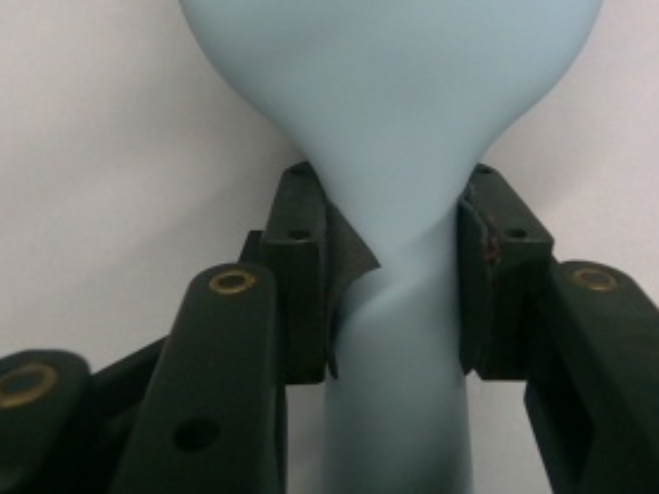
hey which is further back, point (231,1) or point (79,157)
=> point (79,157)
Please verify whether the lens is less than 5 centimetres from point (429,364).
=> no
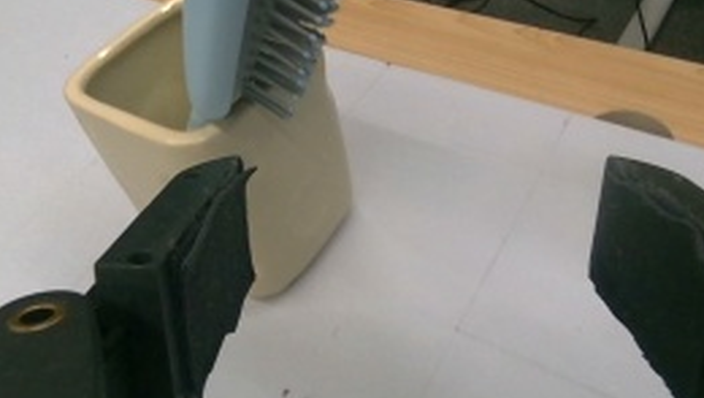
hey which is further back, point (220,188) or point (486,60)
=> point (486,60)
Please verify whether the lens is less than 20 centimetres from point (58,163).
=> no
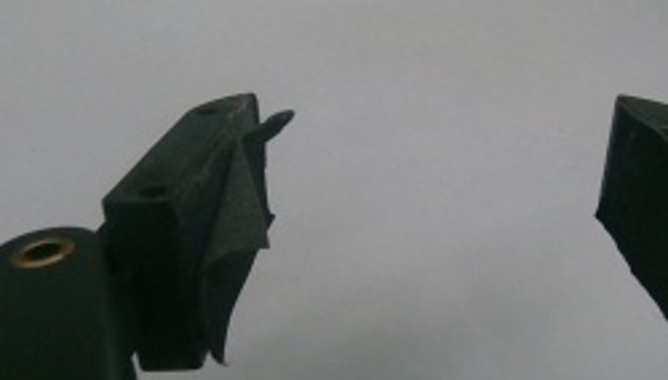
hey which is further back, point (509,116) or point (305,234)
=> point (509,116)
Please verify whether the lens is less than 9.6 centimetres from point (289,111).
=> no
